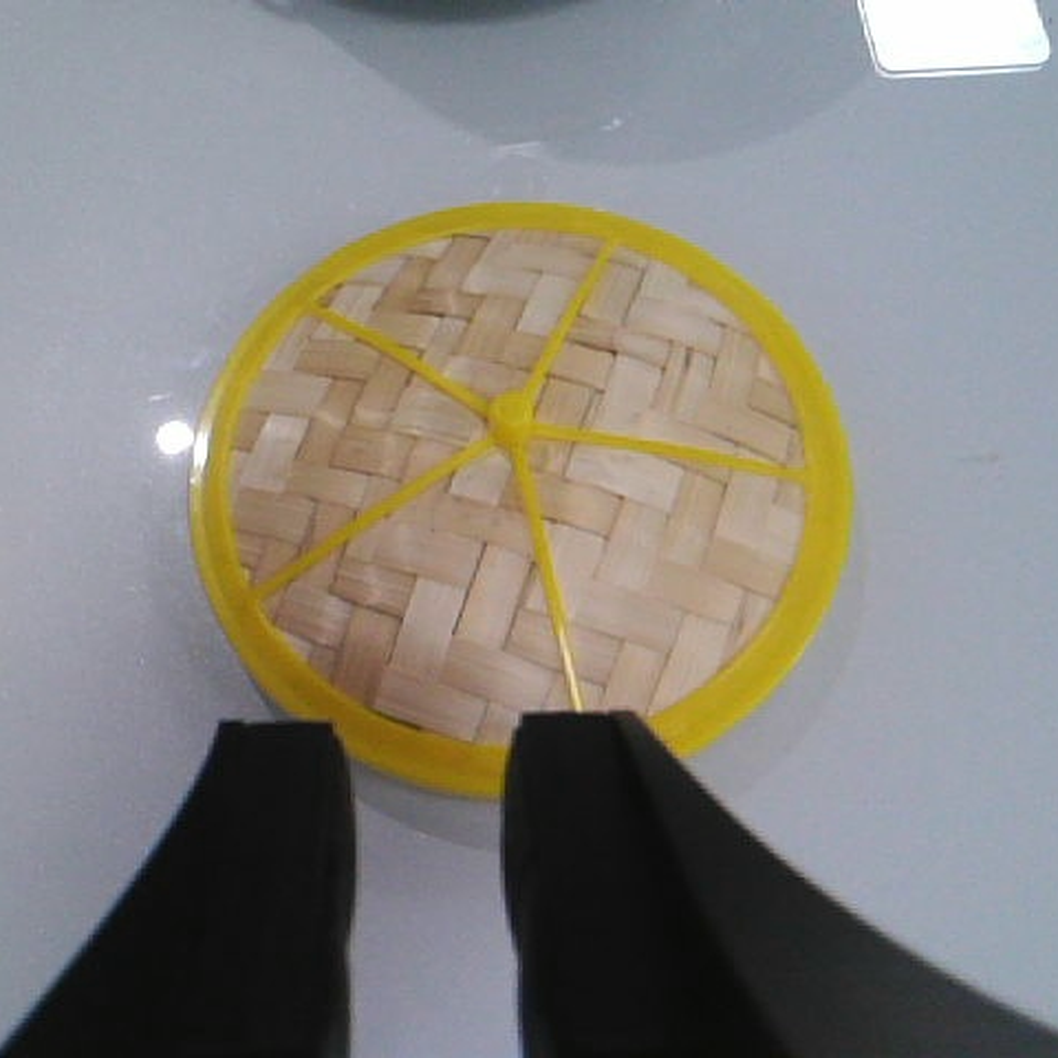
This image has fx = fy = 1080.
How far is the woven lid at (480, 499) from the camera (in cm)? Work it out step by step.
Physical size ≈ 21.8 cm
Edge pixels: (198, 560), (836, 424)
Apparent size = sqrt((836 - 198)^2 + (560 - 424)^2) = 652 px
Depth = focal length * physical size / apparent size = 1080 * 21.8 / 652 = 36.1 cm
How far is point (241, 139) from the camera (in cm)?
46.1
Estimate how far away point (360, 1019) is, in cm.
31.5
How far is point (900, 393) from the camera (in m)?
0.391
